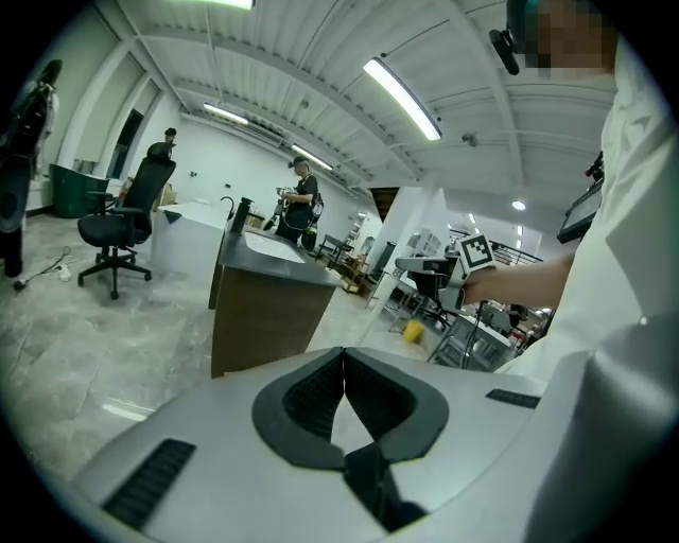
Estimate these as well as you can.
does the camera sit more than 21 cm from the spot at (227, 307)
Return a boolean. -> true
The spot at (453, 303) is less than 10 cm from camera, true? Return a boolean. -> false
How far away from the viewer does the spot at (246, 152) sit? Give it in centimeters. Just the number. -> 347.2
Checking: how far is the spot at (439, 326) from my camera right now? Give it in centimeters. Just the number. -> 256.1
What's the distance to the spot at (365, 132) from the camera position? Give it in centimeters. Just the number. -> 235.5
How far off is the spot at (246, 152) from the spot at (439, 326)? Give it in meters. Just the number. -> 6.200
